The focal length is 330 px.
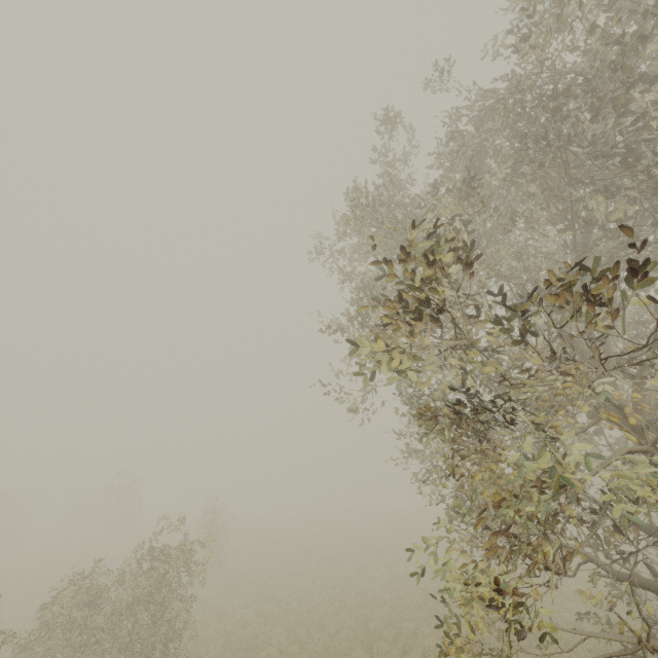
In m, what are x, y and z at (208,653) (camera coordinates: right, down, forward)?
(-4.40, 11.82, 11.98)

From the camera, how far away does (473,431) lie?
407cm

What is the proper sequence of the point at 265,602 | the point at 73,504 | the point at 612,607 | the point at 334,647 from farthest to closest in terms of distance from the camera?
the point at 73,504 → the point at 265,602 → the point at 334,647 → the point at 612,607

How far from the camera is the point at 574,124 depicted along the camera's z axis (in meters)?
4.94

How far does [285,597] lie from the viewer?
16562 mm

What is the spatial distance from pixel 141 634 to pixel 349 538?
23478 mm

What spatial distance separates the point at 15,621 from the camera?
15.1m

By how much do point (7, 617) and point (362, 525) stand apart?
1075 inches

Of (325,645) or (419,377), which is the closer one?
(419,377)

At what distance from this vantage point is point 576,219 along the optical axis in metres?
6.37

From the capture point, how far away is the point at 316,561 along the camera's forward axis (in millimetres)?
21266

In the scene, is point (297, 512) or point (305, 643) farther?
point (297, 512)

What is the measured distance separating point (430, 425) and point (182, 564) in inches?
457

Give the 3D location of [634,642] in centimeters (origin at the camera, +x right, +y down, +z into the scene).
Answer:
(424, 434, 456)

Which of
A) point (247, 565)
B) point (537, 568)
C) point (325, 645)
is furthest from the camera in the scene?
point (247, 565)

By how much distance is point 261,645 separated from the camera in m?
11.9

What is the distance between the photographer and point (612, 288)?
2.59 metres

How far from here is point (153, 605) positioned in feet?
31.6

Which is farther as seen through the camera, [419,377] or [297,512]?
[297,512]
